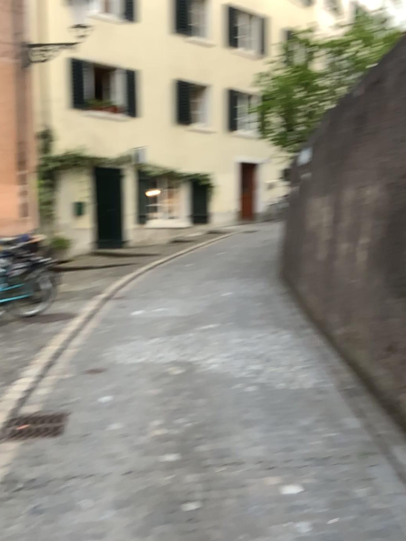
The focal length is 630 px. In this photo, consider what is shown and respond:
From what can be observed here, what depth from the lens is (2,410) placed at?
459 centimetres

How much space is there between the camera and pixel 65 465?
3585 millimetres

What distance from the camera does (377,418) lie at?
4.05 meters

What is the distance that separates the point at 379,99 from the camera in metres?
4.92

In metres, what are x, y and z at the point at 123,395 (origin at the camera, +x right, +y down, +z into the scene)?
(-0.61, 0.97, 4.83)

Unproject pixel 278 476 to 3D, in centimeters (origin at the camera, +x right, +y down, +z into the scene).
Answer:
(41, 112, 335)

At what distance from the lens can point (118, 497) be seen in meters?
3.17

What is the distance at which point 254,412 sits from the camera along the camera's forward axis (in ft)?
14.3

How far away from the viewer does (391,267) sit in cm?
420

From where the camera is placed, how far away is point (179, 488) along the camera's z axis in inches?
128

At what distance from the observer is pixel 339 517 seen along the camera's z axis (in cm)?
289

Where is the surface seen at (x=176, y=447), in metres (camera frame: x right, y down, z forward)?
(-0.16, 1.08, 3.79)
